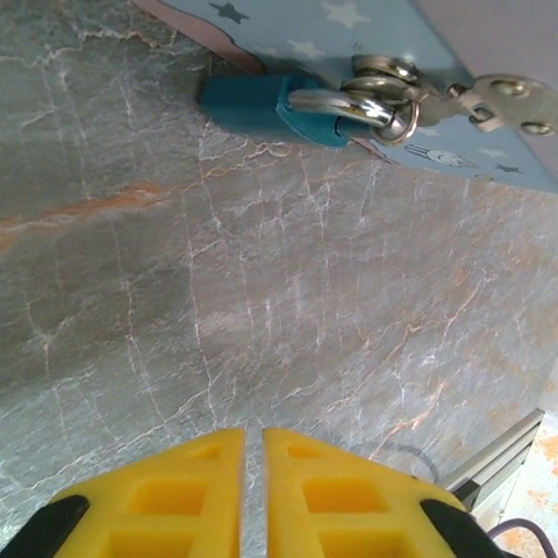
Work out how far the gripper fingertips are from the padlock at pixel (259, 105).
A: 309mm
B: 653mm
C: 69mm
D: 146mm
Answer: C
